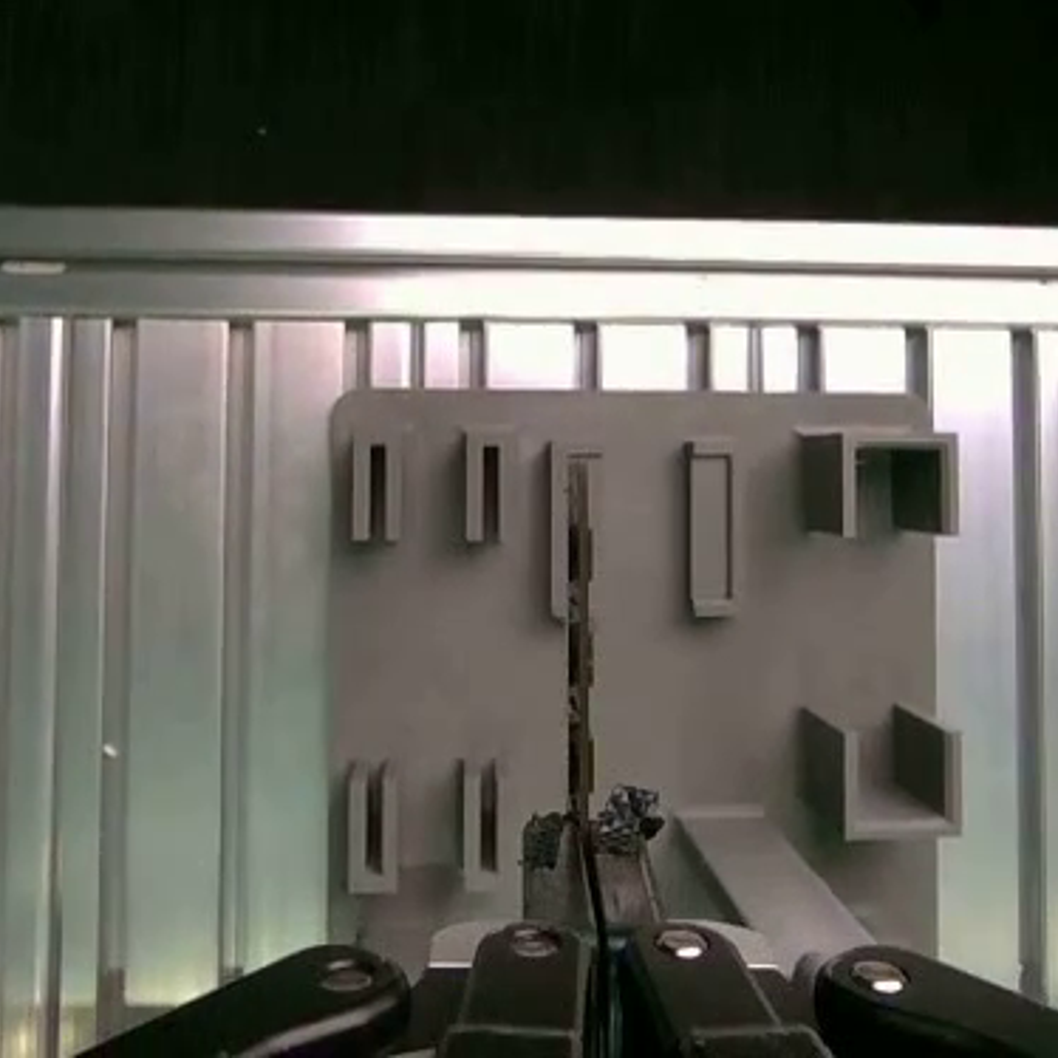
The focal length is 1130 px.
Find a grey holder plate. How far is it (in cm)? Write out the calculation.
Position in the image: (762, 592)
Opposite edges: (332, 679), (935, 673)
Size in pixels = sqrt((935 - 332)**2 + (679 - 673)**2) = 603 px
Actual size ~ 20.6 cm
Distance from the camera = focal length * actual size / size in pixels = 1130 * 20.6 / 603 = 38.6 cm
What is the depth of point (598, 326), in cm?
39.2
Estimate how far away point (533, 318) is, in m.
0.39
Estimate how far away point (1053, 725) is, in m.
0.40
